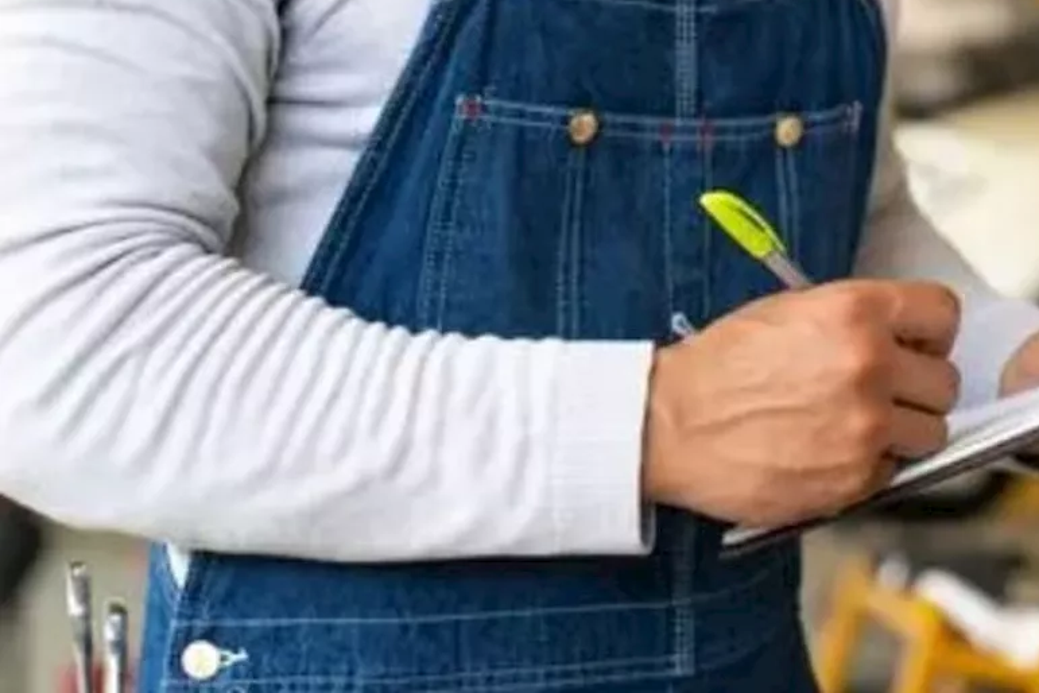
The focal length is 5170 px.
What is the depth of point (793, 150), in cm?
208.7
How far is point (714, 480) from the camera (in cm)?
193.1
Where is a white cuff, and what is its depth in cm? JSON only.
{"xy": [596, 445], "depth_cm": 193.0}
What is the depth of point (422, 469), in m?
1.926
